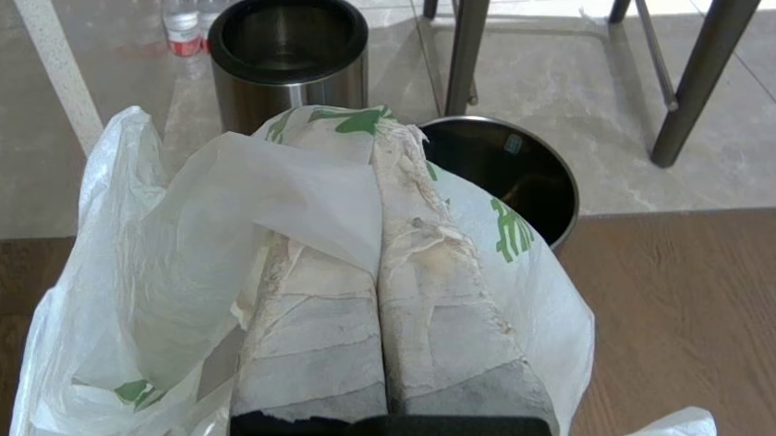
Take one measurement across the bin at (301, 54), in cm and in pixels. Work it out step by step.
Real span ≈ 19.2 cm
Endpoints: (214, 72), (366, 41)
Span in the image = √((366 − 214)² + (72 − 41)²) = 155 px
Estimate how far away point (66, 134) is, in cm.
110.9
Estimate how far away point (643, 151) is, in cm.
100.8
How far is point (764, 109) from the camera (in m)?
1.074
